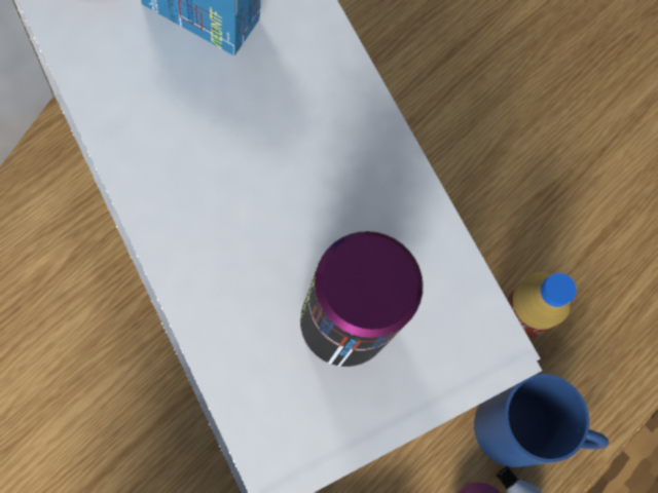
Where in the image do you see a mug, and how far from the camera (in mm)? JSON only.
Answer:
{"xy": [536, 423], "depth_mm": 904}

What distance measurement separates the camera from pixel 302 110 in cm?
67.6

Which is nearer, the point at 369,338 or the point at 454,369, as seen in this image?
the point at 369,338

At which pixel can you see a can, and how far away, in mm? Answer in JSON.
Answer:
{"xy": [360, 298], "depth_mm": 511}

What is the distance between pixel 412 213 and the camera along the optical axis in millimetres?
661

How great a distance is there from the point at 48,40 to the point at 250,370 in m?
0.30

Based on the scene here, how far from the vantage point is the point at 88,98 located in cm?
65.9

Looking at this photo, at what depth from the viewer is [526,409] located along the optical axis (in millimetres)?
907

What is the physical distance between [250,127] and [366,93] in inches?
3.83

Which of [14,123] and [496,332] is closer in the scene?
[496,332]

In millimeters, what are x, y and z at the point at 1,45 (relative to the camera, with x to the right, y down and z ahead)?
(-302, -185, 794)

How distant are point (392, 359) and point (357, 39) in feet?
0.86

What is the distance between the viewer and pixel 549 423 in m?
0.90

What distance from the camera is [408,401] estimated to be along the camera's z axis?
61.9 cm

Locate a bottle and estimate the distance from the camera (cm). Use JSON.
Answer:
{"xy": [542, 301], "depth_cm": 81.6}

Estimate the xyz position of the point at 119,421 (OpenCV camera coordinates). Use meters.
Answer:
(-0.209, 0.175, 0.862)

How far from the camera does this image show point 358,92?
2.248 feet

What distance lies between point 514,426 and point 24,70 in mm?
618

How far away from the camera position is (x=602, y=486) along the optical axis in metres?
1.67

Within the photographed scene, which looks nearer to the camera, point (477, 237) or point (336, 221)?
point (336, 221)
